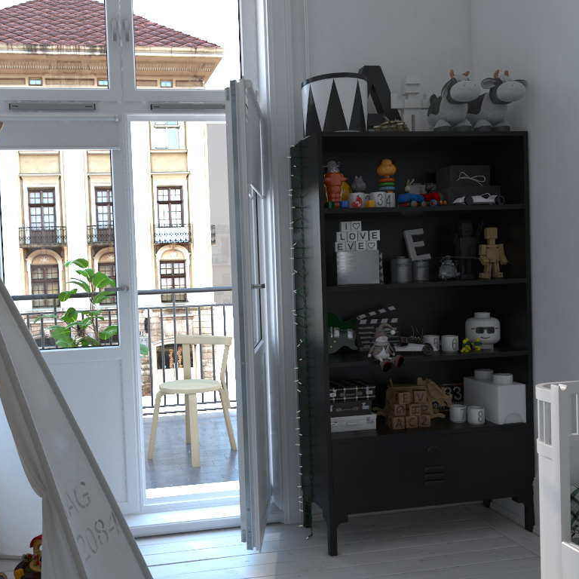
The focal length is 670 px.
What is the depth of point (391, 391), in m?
2.89
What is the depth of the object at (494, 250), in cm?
289.1
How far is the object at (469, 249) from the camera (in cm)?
293.8
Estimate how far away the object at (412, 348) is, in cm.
281.1
